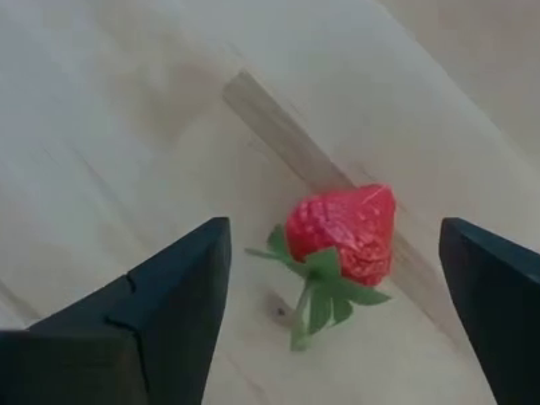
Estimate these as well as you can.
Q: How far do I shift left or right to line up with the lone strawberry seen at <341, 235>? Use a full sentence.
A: Measured left/right from the fingertips, the lone strawberry seen at <341, 235> sits 0.001 m to the left.
